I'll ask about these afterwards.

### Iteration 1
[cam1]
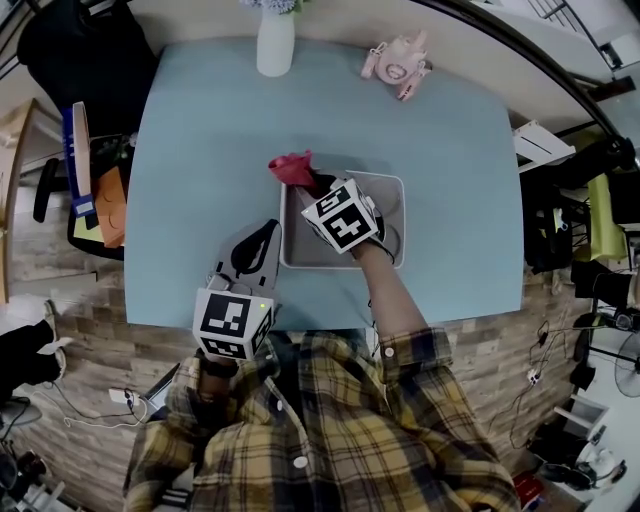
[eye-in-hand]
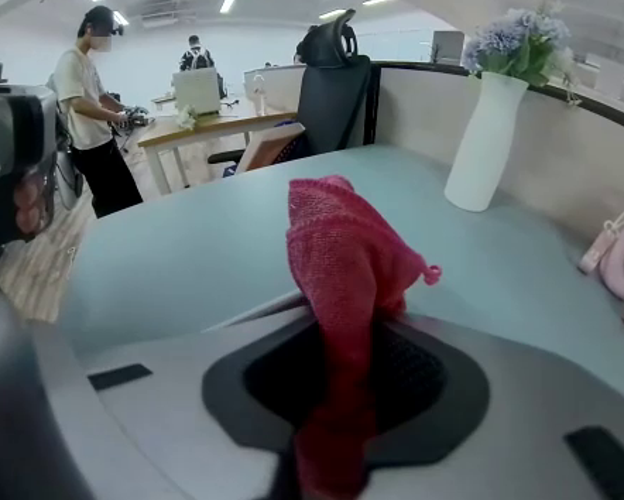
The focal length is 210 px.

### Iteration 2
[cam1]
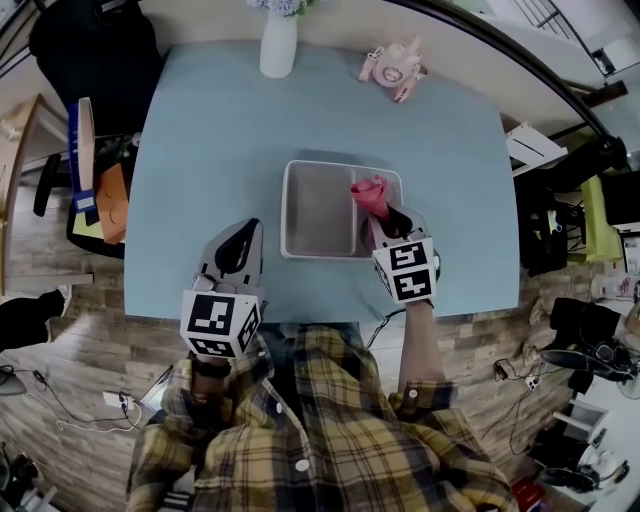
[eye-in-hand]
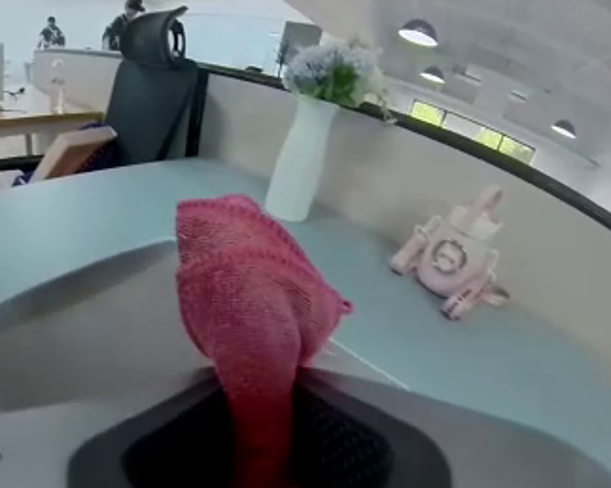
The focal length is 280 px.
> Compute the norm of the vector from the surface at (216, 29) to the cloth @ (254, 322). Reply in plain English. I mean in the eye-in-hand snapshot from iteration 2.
Approximately 6.106 m.
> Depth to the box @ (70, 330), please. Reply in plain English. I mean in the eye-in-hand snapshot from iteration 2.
It's roughly 0.152 m from the lens.
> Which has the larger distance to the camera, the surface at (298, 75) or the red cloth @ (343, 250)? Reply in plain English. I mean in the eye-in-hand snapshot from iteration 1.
The surface at (298, 75) is further away.
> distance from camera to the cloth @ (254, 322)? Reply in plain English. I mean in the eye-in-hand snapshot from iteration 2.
Maybe 0.089 m.
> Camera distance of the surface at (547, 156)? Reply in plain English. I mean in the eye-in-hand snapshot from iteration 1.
Looks like 0.223 m.
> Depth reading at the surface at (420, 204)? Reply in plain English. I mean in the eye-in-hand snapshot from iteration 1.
It's 0.334 m away.
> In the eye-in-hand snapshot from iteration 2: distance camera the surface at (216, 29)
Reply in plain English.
Roughly 4.352 m from the viewpoint.
